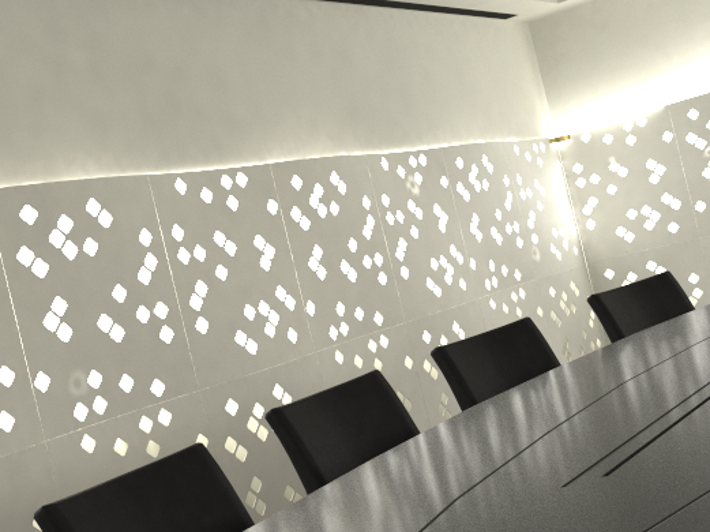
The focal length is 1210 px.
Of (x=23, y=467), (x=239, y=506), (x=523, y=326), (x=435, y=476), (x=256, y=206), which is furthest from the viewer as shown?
(x=256, y=206)

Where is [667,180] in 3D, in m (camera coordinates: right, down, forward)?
(1.50, -0.41, 5.76)

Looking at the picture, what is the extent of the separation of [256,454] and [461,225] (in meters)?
1.71

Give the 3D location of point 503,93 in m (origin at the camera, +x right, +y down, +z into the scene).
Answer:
(0.71, -0.83, 5.79)

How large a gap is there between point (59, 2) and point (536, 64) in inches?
127

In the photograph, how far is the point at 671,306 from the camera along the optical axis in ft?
12.4

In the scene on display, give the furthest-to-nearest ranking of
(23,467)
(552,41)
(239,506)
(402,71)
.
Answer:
(552,41) > (402,71) > (23,467) > (239,506)

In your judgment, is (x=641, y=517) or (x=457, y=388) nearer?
(x=641, y=517)

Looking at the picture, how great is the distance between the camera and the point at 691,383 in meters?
2.13

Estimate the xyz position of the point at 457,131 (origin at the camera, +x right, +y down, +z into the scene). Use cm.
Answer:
(45, -59, 532)

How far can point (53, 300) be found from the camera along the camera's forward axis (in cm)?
318

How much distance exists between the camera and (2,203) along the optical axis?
122 inches

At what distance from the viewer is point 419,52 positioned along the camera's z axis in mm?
5182

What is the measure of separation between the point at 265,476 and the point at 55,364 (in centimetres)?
85

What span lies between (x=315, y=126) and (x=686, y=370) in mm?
2373

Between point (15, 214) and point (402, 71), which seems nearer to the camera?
point (15, 214)

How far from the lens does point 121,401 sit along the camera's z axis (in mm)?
3333

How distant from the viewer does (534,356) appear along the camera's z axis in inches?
128

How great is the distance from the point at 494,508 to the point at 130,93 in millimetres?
2436

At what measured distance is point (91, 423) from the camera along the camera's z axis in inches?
127

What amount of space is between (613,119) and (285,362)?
2.81 metres

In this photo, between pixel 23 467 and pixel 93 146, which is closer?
pixel 23 467

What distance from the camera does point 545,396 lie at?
242cm
